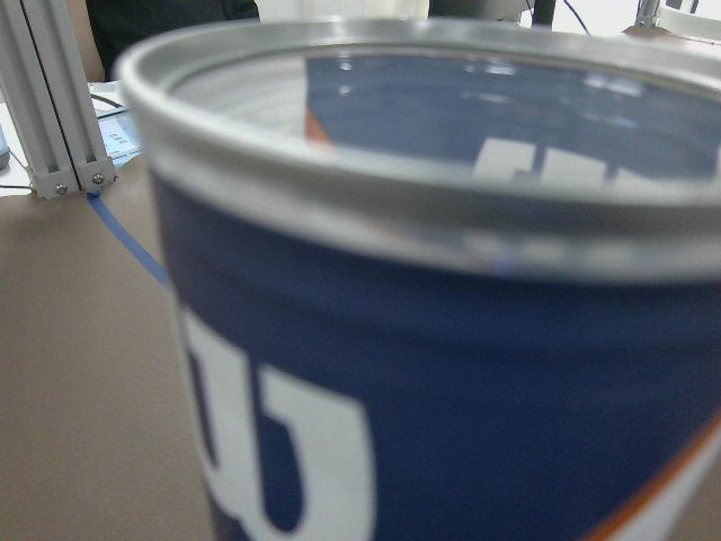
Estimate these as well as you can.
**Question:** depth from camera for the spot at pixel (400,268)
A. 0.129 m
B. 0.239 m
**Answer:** A

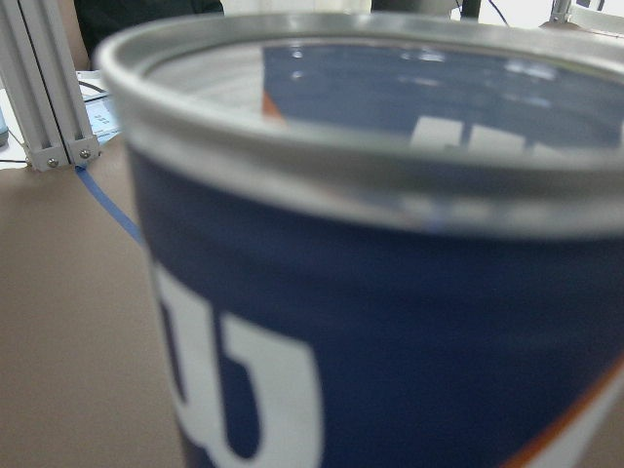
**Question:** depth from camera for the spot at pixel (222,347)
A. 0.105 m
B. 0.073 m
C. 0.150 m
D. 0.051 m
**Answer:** C

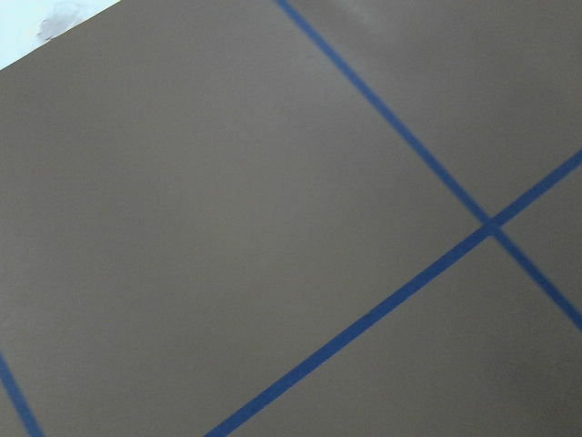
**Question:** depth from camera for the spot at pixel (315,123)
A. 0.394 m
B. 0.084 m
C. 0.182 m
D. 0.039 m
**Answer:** A

